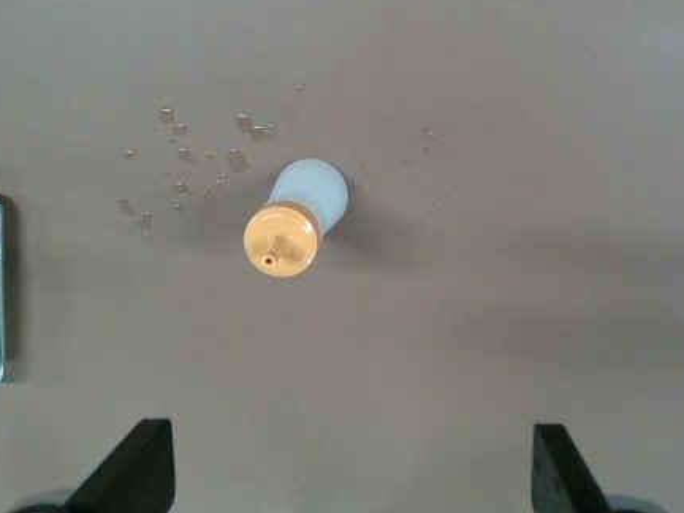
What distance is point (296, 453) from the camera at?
68.7 cm.
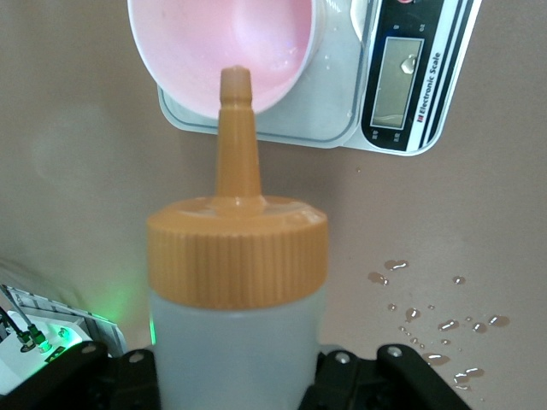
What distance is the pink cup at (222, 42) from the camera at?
19.2 cm.
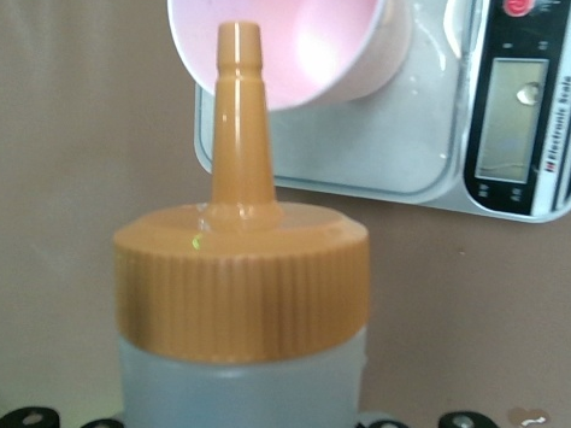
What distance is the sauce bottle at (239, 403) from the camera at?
7.6 cm.
